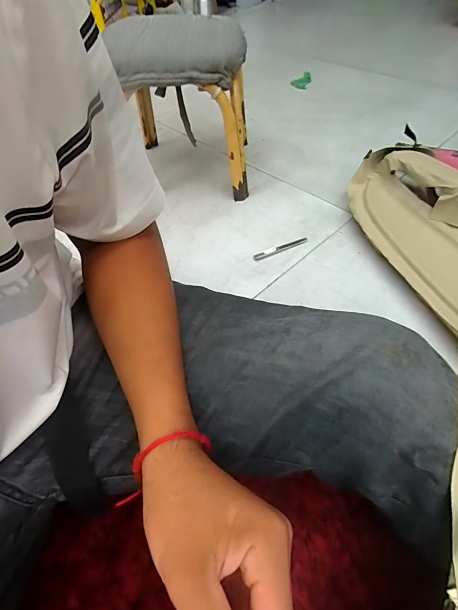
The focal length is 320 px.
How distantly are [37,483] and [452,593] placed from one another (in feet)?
1.068

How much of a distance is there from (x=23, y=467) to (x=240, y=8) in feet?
9.394

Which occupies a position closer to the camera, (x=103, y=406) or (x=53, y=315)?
(x=53, y=315)

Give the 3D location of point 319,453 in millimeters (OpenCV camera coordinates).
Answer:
(75, 123, 269)

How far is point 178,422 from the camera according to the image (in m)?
0.237

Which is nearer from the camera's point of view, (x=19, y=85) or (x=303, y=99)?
(x=19, y=85)

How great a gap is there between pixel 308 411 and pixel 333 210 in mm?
569

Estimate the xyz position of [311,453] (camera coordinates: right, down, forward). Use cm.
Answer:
(6.9, 12.5, 27.2)

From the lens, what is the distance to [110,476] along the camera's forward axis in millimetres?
314

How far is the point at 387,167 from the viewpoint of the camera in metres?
0.667

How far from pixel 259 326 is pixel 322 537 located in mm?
255

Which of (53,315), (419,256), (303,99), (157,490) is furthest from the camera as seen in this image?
(303,99)

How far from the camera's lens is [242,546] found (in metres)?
0.179

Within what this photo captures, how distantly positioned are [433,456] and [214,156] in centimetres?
88.4

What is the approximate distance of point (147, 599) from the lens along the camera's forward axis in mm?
340

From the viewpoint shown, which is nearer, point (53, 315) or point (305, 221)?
point (53, 315)

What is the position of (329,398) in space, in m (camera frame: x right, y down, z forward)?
(0.081, 0.075, 0.259)

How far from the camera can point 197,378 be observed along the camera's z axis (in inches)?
11.78

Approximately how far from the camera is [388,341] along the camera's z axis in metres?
0.257

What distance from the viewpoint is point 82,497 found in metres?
0.312

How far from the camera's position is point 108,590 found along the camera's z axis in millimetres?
343

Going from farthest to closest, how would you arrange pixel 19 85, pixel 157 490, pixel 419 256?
pixel 419 256, pixel 157 490, pixel 19 85

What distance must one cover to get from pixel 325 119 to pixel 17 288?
1.127m
